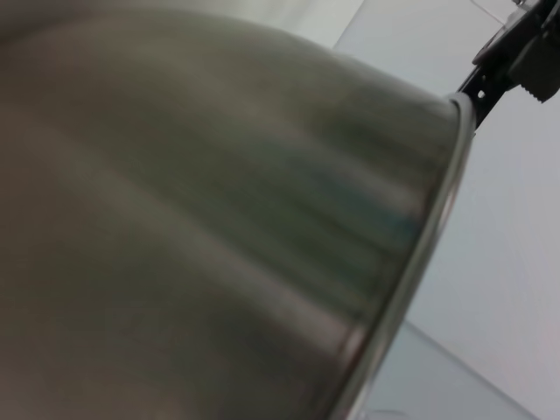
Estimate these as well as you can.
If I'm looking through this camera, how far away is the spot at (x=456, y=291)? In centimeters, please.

77.1 cm

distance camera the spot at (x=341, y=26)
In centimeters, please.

66.3 cm

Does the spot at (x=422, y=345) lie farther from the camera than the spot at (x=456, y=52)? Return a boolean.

true

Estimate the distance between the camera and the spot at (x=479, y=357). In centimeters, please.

79.1 cm

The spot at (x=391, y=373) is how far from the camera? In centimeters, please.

70.5 cm

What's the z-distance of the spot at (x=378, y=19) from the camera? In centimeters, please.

69.0 cm

